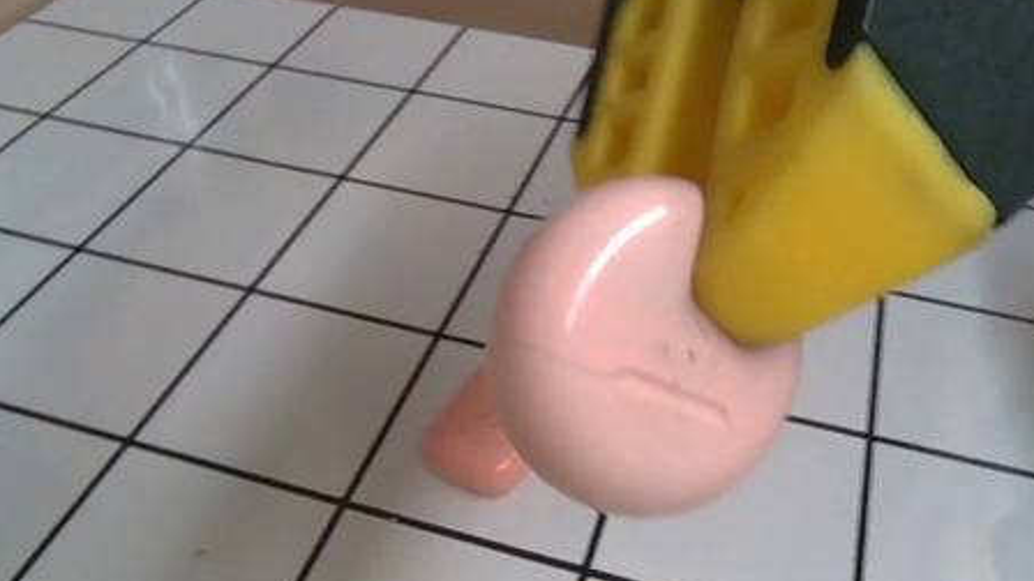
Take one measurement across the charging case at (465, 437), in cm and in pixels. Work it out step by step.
Real span: about 4.5 cm
Opposite edges: (448, 398), (490, 496)
Span in the image = sqrt((490 - 448)^2 + (496 - 398)^2) = 107 px
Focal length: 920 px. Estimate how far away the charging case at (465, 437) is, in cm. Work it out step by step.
Depth = focal length * real span / span in the image = 920 * 4.5 / 107 = 38.7 cm
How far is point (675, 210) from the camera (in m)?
0.124
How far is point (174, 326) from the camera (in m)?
0.431
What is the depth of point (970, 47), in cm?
11.8
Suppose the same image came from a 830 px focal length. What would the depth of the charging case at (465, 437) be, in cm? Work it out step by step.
Depth = focal length * real span / span in the image = 830 * 4.5 / 107 = 34.9 cm
